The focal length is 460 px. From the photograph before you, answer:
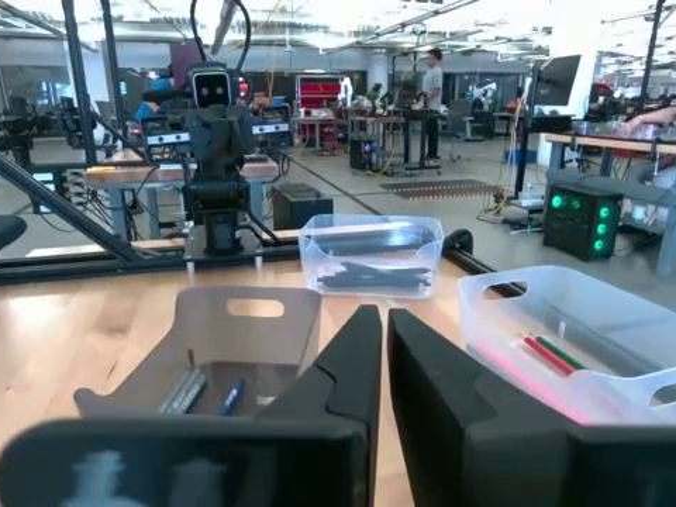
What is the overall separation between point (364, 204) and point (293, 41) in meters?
2.217

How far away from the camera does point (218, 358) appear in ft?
1.483

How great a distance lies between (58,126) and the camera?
2315 millimetres

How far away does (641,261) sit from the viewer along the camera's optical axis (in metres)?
3.215

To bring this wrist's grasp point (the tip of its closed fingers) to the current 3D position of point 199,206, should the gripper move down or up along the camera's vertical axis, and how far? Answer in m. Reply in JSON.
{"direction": "up", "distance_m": 0.092}

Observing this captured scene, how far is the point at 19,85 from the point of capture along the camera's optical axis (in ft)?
14.095

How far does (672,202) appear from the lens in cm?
293.7

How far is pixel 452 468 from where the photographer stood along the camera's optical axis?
0.212ft

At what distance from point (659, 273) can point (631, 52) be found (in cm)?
271.1

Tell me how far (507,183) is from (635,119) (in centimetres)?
169.8

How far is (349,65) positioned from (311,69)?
0.449m

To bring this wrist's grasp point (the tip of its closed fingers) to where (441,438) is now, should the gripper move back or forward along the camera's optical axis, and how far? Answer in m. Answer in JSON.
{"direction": "back", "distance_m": 0.040}

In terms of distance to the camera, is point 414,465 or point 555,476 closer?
point 555,476

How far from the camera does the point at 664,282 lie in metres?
2.852

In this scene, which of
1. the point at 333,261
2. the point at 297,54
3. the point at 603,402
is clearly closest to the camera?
the point at 603,402

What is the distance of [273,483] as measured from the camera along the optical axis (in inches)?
1.42

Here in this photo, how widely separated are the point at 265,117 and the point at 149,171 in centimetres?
133.7

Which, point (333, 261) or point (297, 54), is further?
point (297, 54)

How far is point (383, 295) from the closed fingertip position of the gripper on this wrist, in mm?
517

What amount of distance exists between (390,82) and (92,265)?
17.010 feet

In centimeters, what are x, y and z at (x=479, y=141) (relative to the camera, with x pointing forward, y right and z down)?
(564.2, 175.2, -138.6)

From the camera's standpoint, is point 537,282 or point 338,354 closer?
point 338,354

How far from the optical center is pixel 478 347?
0.434m

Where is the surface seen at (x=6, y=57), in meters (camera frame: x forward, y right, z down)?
(4.230, -3.091, -1.830)

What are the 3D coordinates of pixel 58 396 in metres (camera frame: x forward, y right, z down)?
(0.413, -0.253, 0.129)

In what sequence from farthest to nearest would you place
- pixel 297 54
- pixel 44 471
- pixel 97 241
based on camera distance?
1. pixel 297 54
2. pixel 97 241
3. pixel 44 471

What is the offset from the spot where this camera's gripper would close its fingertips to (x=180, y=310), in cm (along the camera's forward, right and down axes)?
(33.2, -16.2, 3.7)
